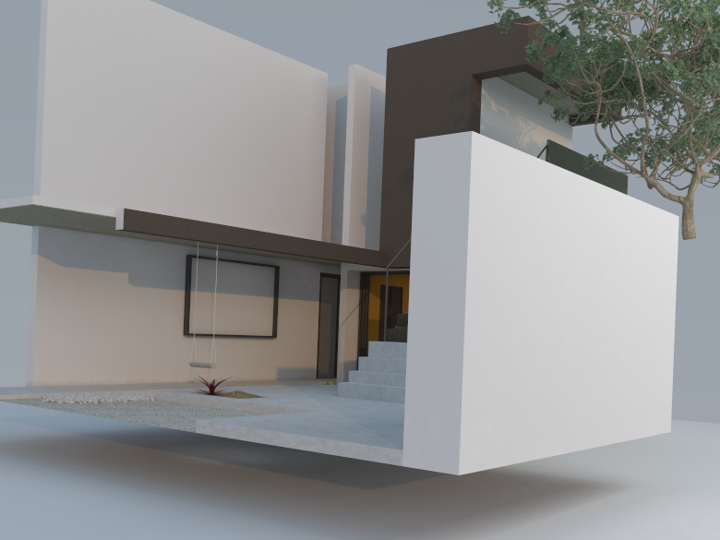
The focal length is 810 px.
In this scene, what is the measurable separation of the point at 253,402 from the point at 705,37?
22.5ft

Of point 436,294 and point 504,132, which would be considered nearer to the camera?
point 436,294

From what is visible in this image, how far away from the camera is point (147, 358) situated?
12.6 m

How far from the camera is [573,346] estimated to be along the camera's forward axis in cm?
682

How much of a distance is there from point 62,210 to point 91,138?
104 inches

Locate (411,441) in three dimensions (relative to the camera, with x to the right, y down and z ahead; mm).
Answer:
(366, 1225, 5738)

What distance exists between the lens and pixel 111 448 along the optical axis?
10.4 meters

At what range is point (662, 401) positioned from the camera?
332 inches

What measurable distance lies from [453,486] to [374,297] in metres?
7.30

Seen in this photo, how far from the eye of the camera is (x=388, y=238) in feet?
45.8

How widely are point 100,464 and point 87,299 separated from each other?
3.37 metres

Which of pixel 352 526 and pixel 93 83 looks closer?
pixel 352 526

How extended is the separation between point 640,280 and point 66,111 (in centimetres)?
813

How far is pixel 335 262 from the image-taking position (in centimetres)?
1516

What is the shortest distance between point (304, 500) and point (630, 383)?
335cm

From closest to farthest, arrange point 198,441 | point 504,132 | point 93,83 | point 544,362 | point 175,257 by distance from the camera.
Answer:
point 544,362, point 198,441, point 93,83, point 175,257, point 504,132

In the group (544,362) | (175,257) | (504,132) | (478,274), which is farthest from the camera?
(504,132)

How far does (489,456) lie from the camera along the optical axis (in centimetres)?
576

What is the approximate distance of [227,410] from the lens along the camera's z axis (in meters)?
9.37

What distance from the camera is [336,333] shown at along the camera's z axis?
15.9m

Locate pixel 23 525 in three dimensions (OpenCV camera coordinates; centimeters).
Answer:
(-260, 198, 629)

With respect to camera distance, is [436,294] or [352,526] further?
[352,526]

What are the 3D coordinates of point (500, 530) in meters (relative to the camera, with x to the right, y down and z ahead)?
(1.16, 2.15, 6.56)
